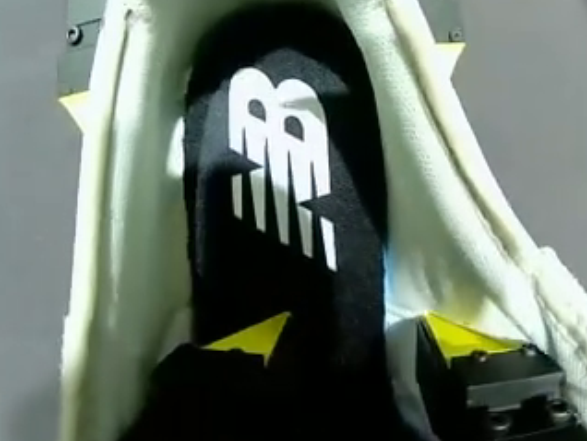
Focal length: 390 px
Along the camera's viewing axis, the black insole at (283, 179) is eleven centimetres out.
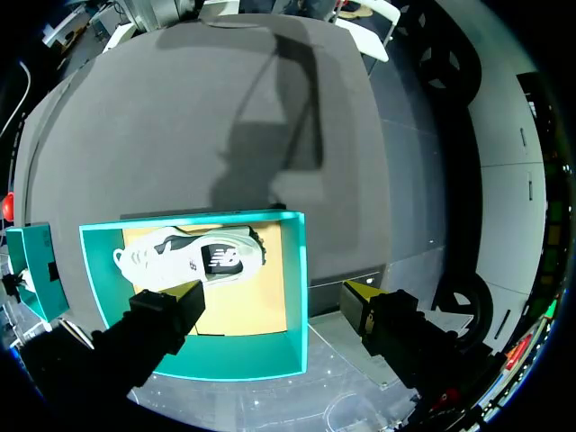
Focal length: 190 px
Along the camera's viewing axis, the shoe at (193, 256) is twenty-six centimetres out.
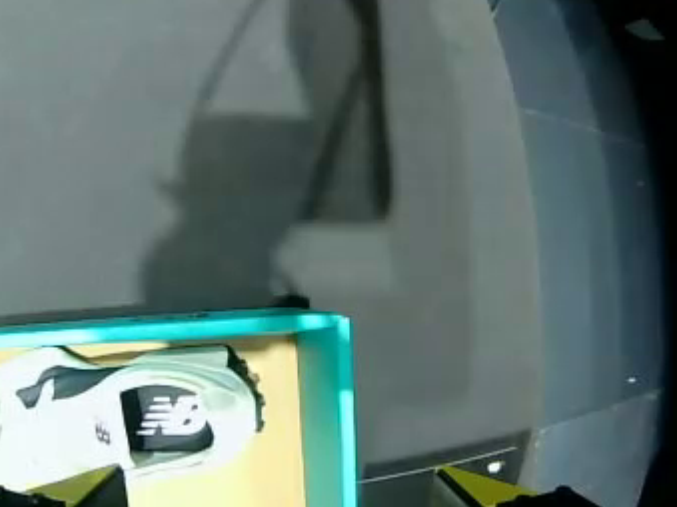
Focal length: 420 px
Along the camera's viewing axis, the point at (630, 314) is one hundred fifty-one centimetres out.
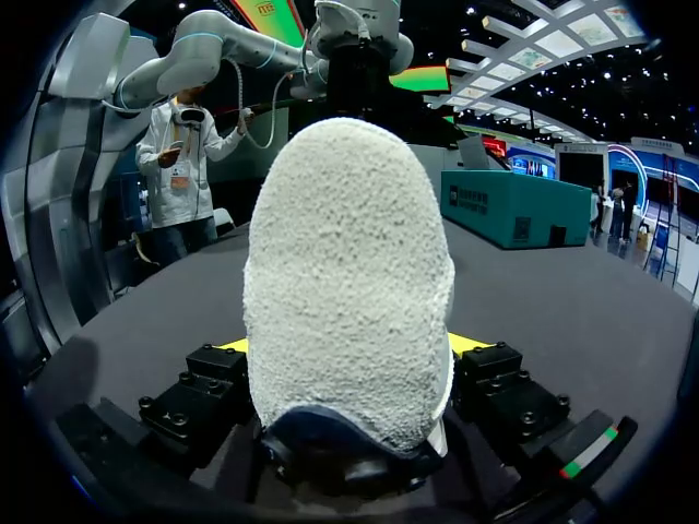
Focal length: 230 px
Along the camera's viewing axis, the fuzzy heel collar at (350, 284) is five centimetres out.
